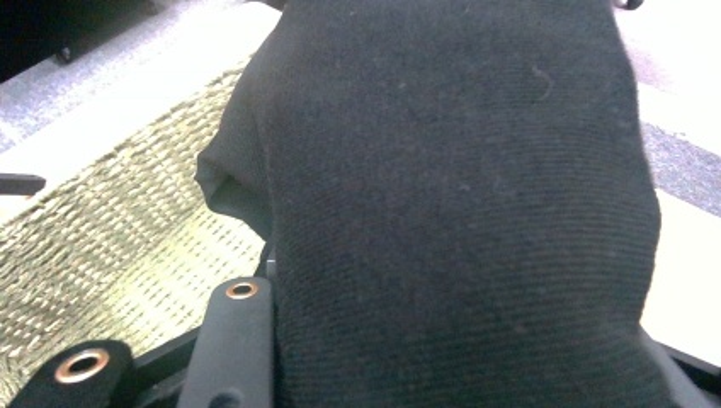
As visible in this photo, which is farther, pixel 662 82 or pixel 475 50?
pixel 662 82

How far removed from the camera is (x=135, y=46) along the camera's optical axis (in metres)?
1.52

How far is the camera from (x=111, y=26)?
5.216 ft

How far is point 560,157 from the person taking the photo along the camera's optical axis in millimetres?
61

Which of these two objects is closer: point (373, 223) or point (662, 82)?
point (373, 223)

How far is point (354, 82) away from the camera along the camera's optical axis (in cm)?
7.3

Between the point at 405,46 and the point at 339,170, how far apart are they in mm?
29

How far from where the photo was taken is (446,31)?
72 millimetres

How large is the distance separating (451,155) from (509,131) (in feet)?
0.04

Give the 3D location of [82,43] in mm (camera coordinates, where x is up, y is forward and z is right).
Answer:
(660, 1511, -1143)

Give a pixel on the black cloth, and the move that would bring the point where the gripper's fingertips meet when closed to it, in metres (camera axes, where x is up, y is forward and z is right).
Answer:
(459, 211), offset (0.005, -0.054, 0.007)

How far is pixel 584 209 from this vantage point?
58 millimetres

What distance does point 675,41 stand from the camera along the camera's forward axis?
1508mm

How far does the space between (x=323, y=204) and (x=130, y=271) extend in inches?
13.91

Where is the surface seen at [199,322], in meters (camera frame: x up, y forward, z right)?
(-0.103, 0.320, -0.139)

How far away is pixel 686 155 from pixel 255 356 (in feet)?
5.19

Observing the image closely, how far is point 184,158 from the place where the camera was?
337 millimetres

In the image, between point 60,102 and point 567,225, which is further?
point 60,102
